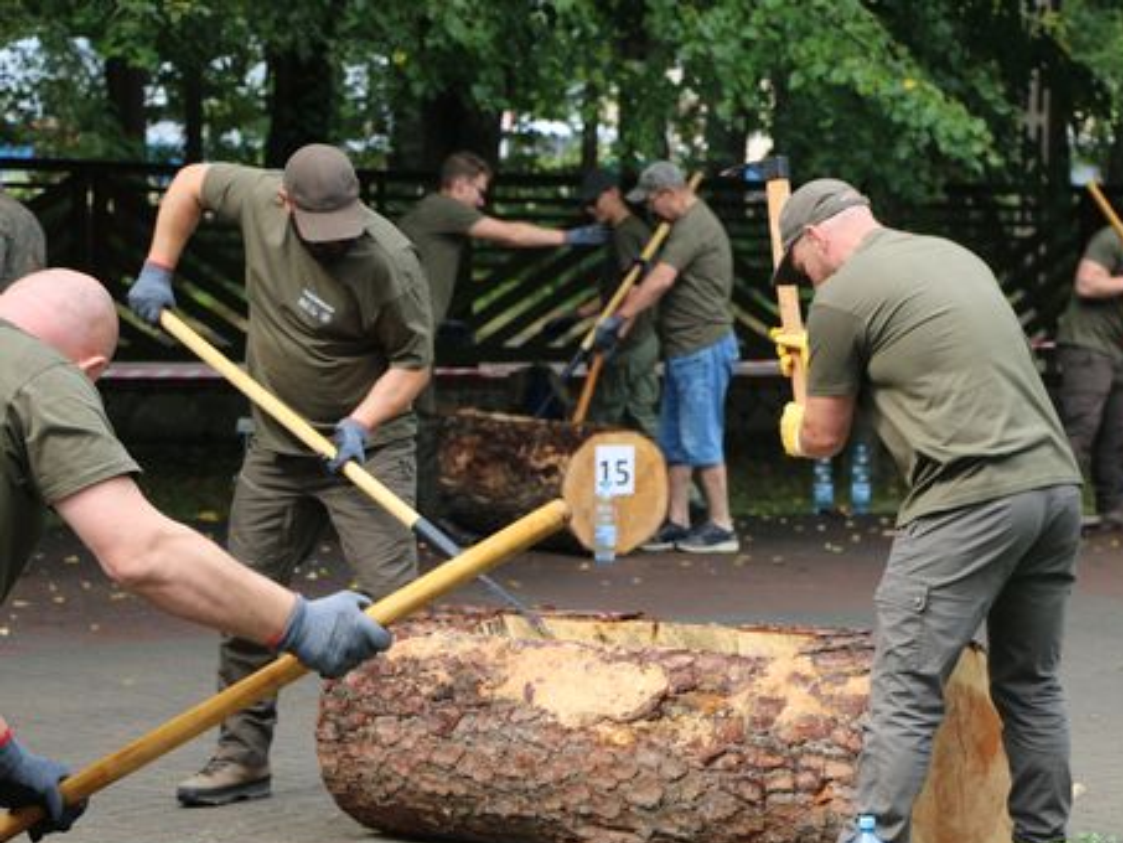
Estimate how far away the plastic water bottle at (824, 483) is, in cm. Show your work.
Endpoints: (823, 460), (823, 513)
Physical size ≈ 35.0 cm
Size in the image = 513 - 460 = 53 px
Focal length ≈ 2800 px
Distance = focal length × physical size / size in the image = 2800 × 35.0 / 53 = 1849.1 cm
